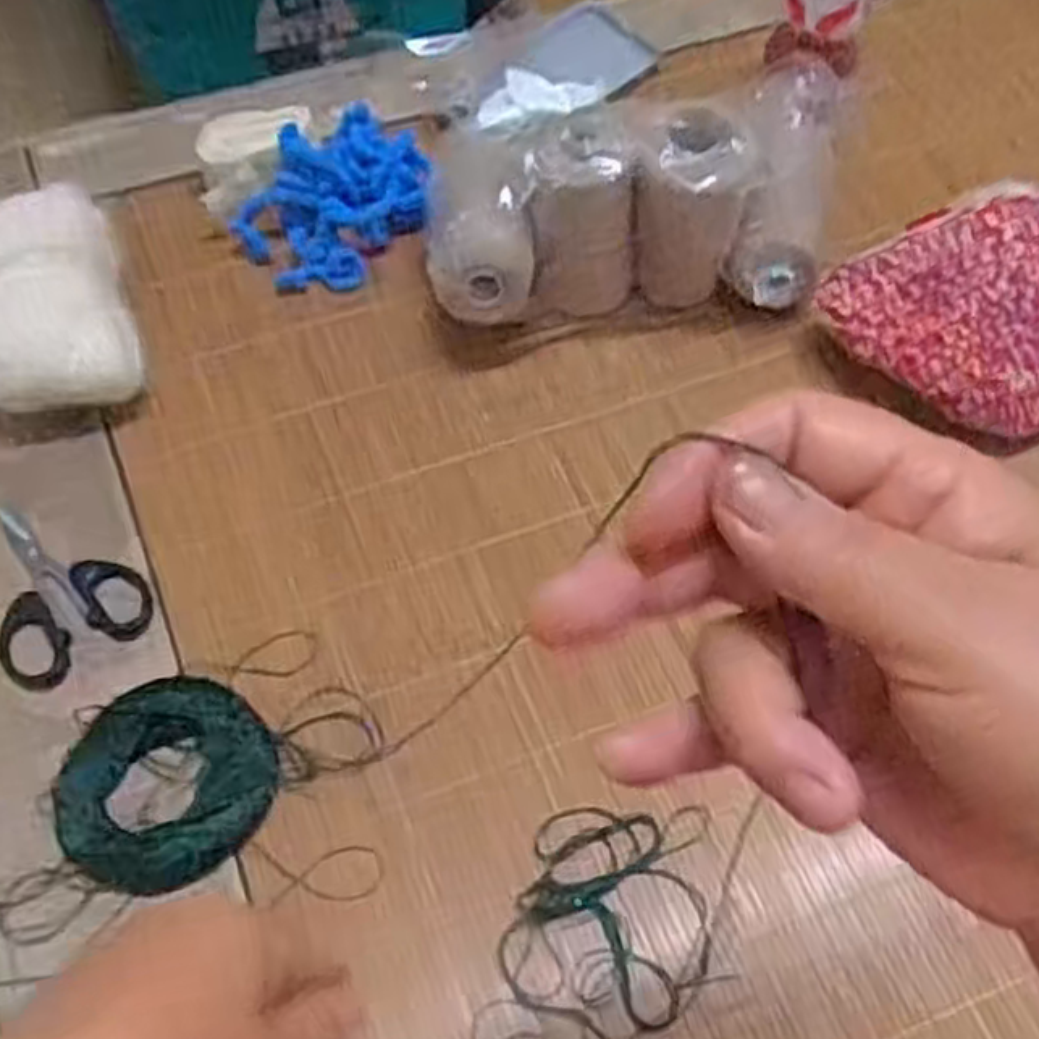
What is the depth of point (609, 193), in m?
0.579
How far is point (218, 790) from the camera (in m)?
0.518
